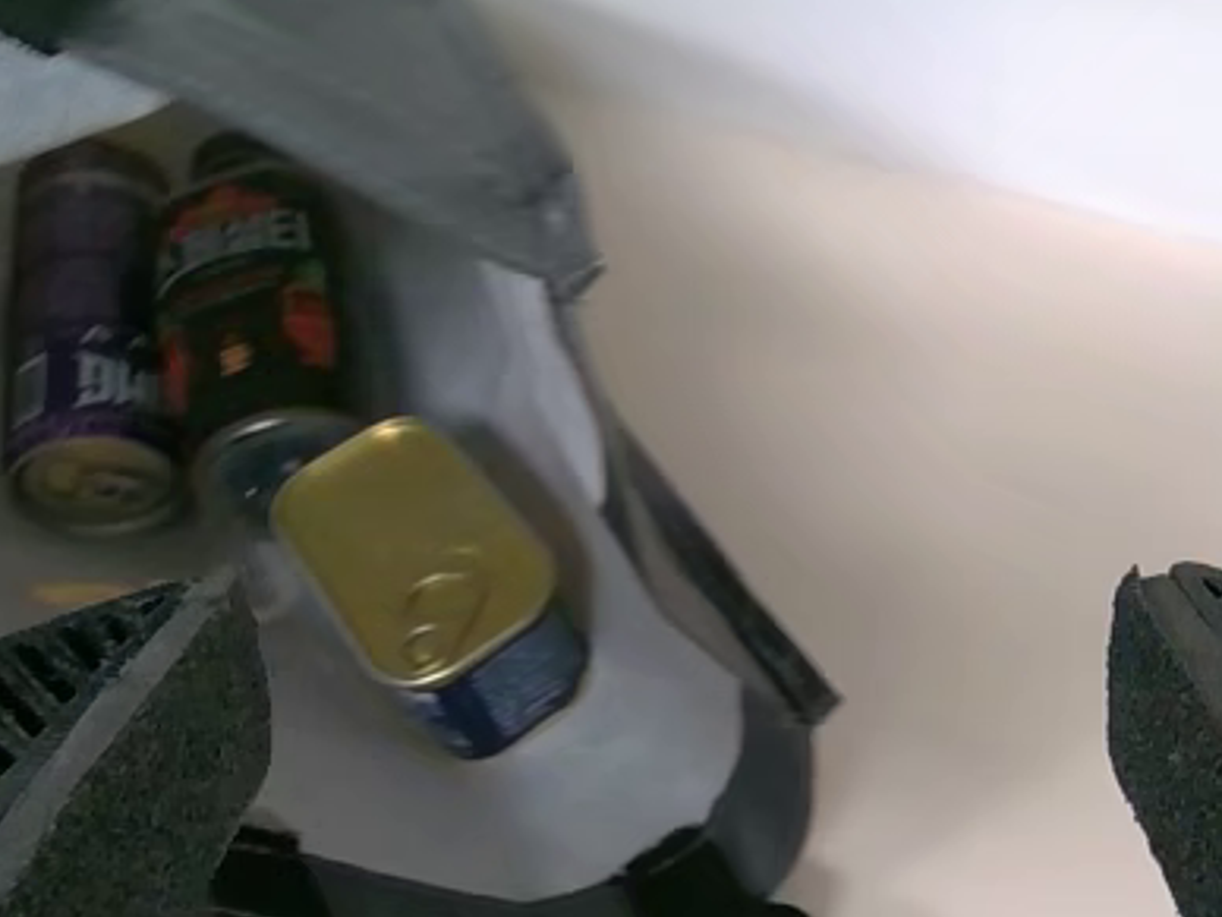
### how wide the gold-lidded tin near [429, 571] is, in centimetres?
Around 5.8 cm.

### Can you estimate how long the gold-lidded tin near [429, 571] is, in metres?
Around 0.104 m.

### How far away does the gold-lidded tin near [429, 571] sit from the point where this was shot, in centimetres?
Around 35.1 cm.

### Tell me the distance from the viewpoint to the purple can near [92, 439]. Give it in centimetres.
Around 40.8 cm.

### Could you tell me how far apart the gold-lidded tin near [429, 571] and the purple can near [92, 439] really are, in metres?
Around 0.147 m.

